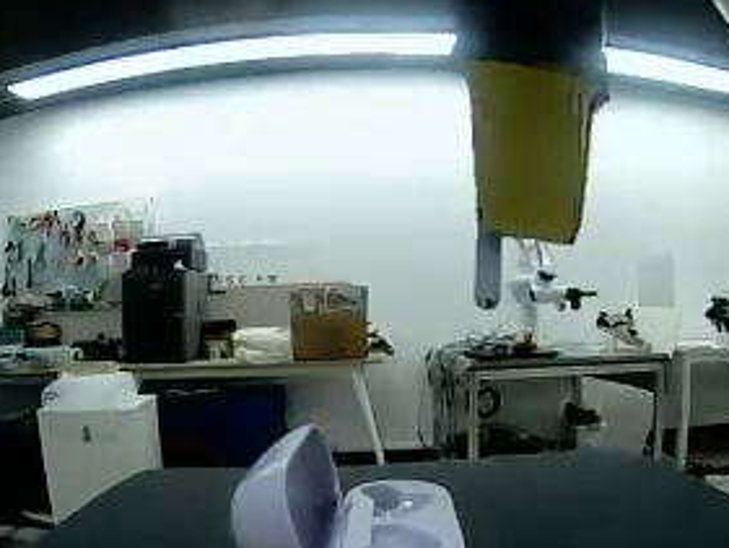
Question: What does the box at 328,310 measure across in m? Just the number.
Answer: 0.33

